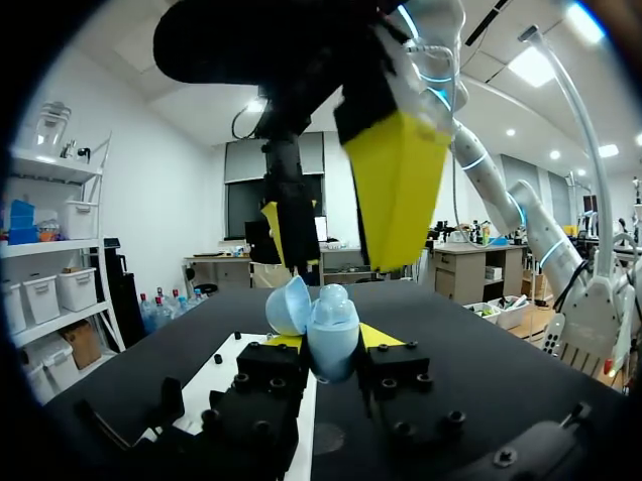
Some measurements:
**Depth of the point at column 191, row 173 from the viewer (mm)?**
2520mm

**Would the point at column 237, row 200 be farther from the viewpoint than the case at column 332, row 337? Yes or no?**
yes

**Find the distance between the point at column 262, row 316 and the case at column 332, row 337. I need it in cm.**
41.2cm

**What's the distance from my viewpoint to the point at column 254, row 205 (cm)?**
302.4cm

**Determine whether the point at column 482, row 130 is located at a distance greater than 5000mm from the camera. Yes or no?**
no

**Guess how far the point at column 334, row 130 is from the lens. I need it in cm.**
278.3cm

